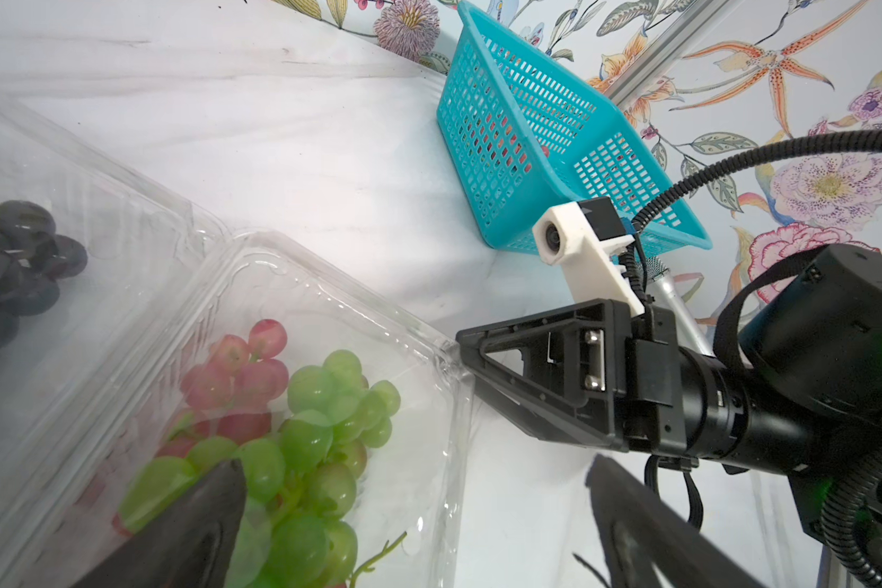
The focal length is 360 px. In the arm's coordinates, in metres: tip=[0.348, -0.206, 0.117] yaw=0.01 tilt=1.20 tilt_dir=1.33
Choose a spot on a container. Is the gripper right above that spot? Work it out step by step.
Container: at (407, 508)
Going straight down, the gripper lands at: (341, 505)
Error right in the image ≈ 0.060 m
Error up in the image ≈ 0.007 m
Image right, in the arm's axes = (cos(yaw), sin(yaw)) = (cos(0.01), sin(0.01)) = (1.000, 0.010)
Image up, in the arm's axes = (-sin(yaw), cos(yaw)) = (-0.010, 1.000)
Move = error right × image right + error up × image up = 0.060 × (1.000, 0.010) + 0.007 × (-0.010, 1.000) = (0.060, 0.008) m
Target = tip + move = (0.348, -0.206) + (0.060, 0.008) = (0.408, -0.198) m
Distance to move = √(0.060² + 0.008²) = 0.061 m
Lined up (within 0.02 m)? 0.061 ≥ 0.02, so no
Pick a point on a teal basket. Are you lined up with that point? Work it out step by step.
Teal basket: at (499, 106)
Going straight down, the gripper lands at: (341, 505)
Error right in the image ≈ 0.092 m
Error up in the image ≈ 0.289 m
Image right, in the arm's axes = (cos(yaw), sin(yaw)) = (cos(0.01), sin(0.01)) = (1.000, 0.010)
Image up, in the arm's axes = (-sin(yaw), cos(yaw)) = (-0.010, 1.000)
Move = error right × image right + error up × image up = 0.092 × (1.000, 0.010) + 0.289 × (-0.010, 1.000) = (0.089, 0.290) m
Target = tip + move = (0.348, -0.206) + (0.089, 0.290) = (0.437, 0.084) m
Distance to move = √(0.089² + 0.290²) = 0.303 m
Lined up (within 0.02 m)? 0.303 ≥ 0.02, so no
